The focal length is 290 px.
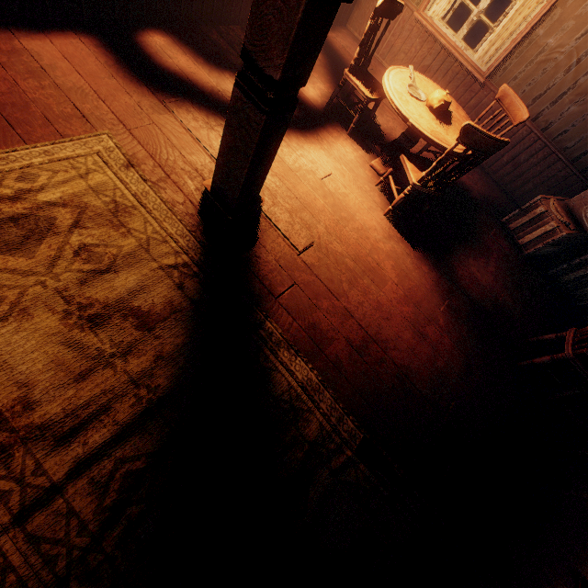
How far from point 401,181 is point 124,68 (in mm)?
3388

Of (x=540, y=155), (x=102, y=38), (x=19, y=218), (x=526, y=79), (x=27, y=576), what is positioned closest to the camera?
(x=27, y=576)

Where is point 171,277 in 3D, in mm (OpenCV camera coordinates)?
(-885, -123, 2121)

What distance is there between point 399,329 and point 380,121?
3429 millimetres

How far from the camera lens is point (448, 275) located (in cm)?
352

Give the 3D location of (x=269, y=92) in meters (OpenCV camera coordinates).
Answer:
(-0.13, -1.11, 1.62)

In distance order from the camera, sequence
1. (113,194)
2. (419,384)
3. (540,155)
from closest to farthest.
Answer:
1. (113,194)
2. (419,384)
3. (540,155)

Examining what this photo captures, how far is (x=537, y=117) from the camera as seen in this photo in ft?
15.0

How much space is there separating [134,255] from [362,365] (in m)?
1.97

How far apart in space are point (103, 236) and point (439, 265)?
135 inches

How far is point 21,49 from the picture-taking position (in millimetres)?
2477

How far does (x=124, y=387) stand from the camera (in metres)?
1.73

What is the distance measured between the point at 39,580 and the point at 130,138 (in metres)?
2.90

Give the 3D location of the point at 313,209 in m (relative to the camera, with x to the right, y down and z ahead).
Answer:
(0.21, -0.88, 3.08)

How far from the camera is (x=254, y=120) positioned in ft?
5.81

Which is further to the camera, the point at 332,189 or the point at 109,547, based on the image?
the point at 332,189

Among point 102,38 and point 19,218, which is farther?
point 102,38

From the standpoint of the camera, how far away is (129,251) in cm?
209

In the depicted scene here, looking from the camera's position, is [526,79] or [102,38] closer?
[102,38]

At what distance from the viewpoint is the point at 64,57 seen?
2621 mm

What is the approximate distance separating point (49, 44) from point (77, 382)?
9.96 feet

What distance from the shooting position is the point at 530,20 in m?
4.09

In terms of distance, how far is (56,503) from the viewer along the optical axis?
1.42m
